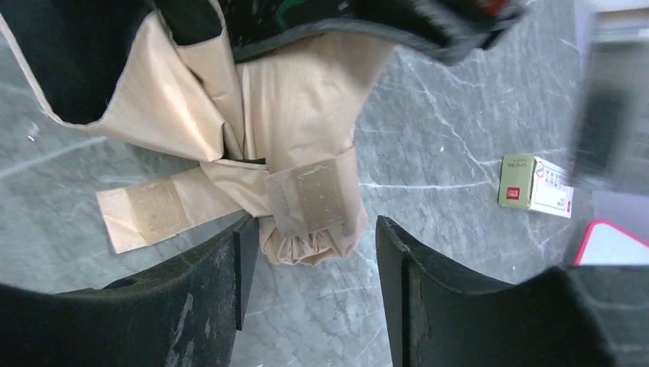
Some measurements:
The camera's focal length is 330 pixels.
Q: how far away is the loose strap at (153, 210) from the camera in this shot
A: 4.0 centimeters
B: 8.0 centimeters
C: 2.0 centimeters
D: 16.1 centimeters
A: D
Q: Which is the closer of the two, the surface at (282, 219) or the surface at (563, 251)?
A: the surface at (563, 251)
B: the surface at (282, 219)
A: B
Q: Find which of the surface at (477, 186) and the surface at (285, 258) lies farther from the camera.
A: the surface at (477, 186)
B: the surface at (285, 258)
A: A
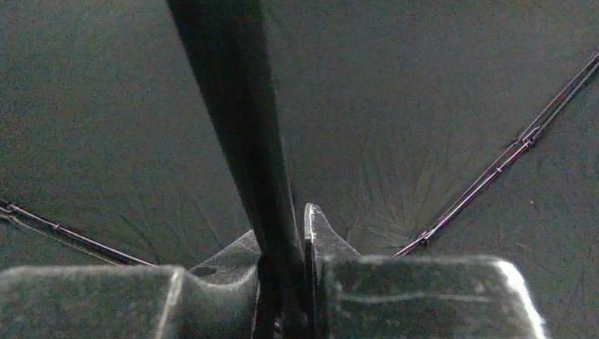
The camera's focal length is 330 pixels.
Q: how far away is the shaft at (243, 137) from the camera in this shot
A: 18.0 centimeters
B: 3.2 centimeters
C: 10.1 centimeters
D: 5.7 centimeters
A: D
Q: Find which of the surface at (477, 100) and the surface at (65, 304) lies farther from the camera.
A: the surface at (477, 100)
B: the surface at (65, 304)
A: A
